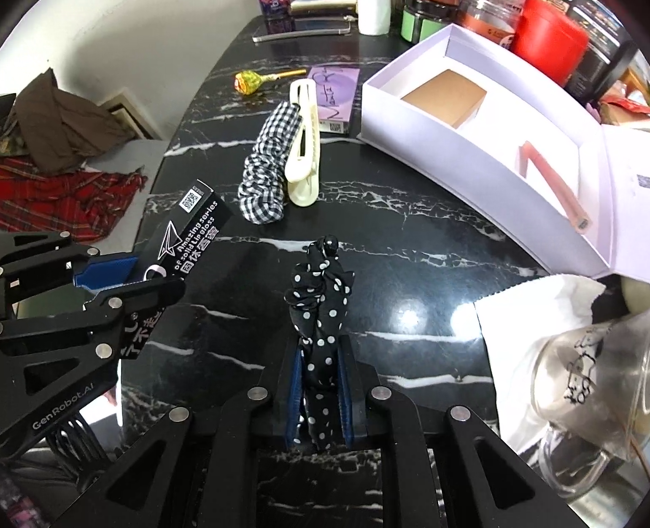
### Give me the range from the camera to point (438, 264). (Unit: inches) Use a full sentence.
The distance between the lens and point (438, 264) is 6.5 in.

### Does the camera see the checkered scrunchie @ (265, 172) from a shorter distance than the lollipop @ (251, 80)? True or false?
True.

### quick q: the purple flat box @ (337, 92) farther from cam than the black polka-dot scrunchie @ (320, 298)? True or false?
True.

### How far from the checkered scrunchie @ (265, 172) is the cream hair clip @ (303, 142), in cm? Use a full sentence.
Measured point to point, the cream hair clip @ (303, 142) and the checkered scrunchie @ (265, 172) are 4.1 cm apart.

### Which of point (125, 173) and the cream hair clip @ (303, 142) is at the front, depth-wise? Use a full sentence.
Comparing point (125, 173) with the cream hair clip @ (303, 142), the nearer to the camera is the cream hair clip @ (303, 142).

